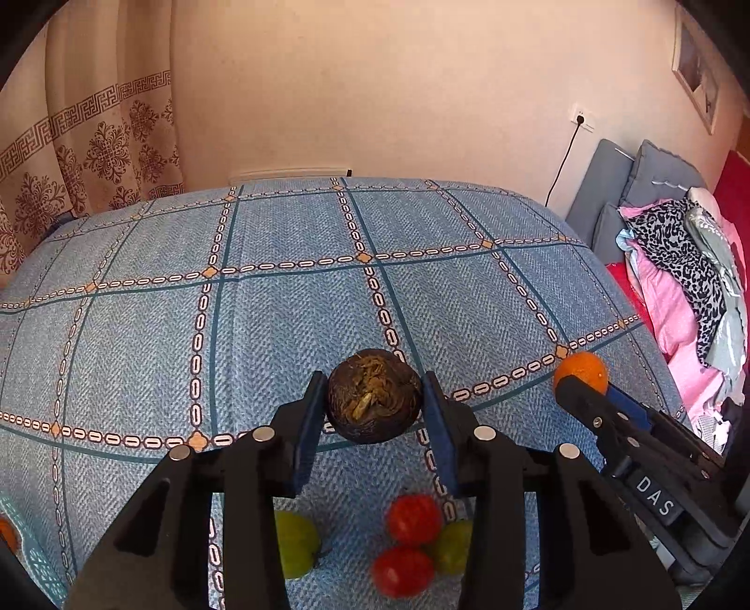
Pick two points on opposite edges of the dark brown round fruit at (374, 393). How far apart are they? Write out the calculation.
Real size ≈ 3.7 cm
Edges: (371, 443), (378, 349)
Size in pixels = √((378 − 371)² + (443 − 349)²) = 94 px
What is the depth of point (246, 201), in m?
0.276
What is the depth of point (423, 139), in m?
0.835
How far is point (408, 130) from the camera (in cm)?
80.3
